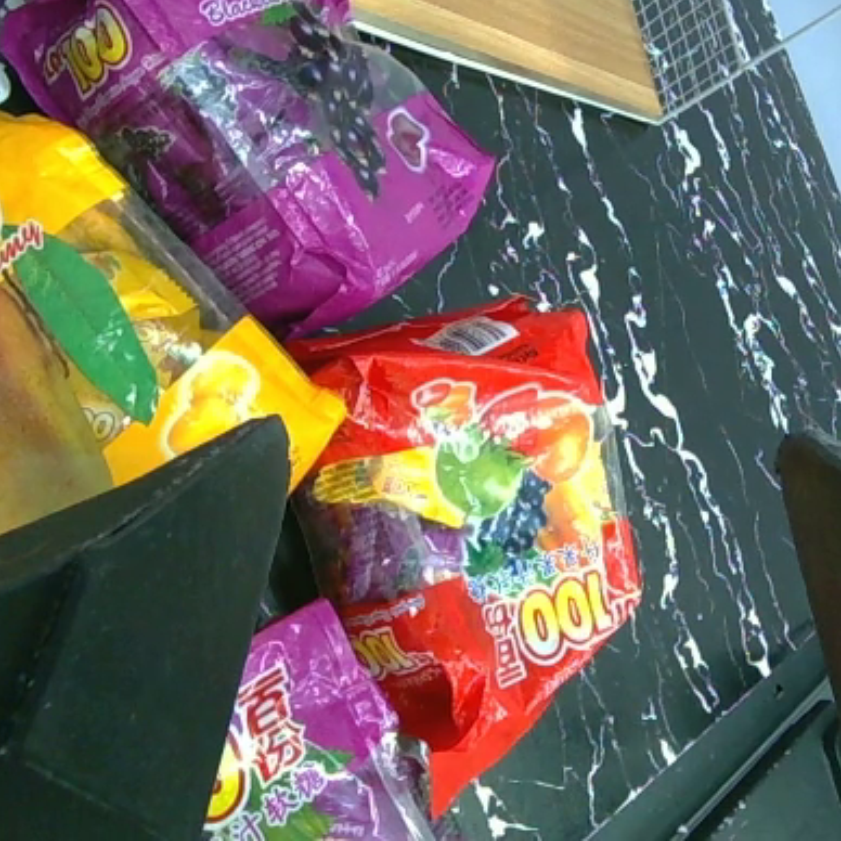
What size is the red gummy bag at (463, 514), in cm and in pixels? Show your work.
Physical size ≈ 16.2 cm
Edges: (425, 319), (510, 746)
Size in the image = √((510 - 425)² + (746 - 319)²) = 435 px
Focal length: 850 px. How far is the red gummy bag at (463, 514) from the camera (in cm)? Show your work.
Distance = focal length · physical size / size in the image = 850 · 16.2 / 435 = 31.7 cm
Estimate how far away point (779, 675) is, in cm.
51.7
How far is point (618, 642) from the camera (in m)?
0.42
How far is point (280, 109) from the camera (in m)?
0.28
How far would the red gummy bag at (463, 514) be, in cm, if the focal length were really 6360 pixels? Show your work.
Distance = focal length · physical size / size in the image = 6360 · 16.2 / 435 = 236.9 cm
